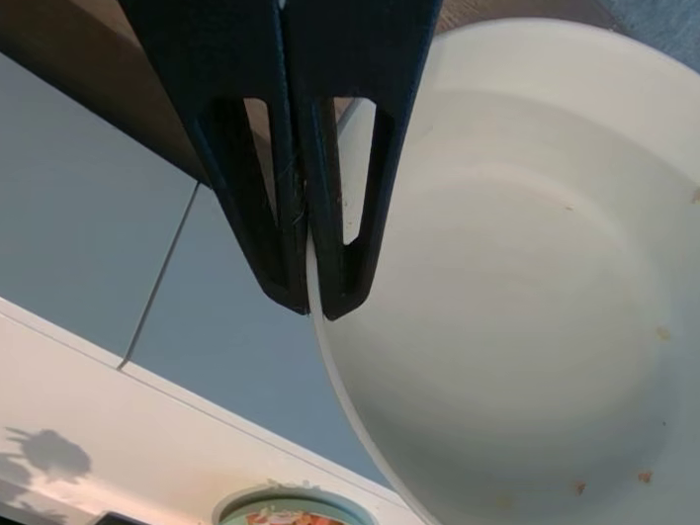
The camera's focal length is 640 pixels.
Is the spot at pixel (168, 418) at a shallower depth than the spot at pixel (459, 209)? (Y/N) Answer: N
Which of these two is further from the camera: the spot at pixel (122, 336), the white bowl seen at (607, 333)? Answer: spot at pixel (122, 336)
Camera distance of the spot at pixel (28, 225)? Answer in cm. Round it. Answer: 62
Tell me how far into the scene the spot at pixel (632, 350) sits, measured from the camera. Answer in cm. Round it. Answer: 17
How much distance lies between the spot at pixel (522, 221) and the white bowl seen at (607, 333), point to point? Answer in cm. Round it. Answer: 4
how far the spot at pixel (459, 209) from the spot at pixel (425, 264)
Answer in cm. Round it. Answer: 2
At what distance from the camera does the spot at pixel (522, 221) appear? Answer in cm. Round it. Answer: 18
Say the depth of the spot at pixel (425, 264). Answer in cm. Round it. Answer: 17
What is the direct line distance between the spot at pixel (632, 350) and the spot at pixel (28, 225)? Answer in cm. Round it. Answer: 59
